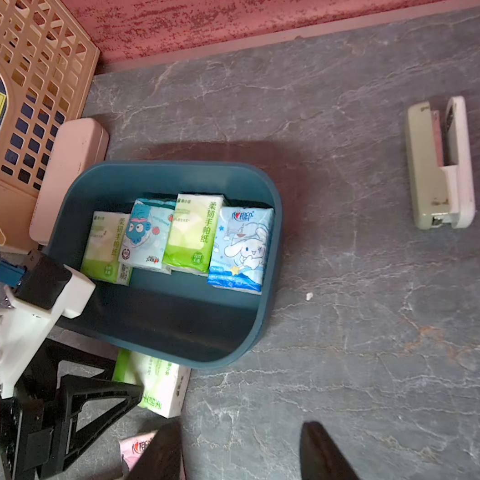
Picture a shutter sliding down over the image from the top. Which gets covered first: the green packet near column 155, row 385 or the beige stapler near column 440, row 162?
The beige stapler.
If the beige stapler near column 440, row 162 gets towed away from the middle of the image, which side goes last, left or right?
Left.
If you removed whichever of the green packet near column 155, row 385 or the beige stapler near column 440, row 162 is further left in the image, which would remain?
The beige stapler.
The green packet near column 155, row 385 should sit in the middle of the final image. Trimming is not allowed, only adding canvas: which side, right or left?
Left.
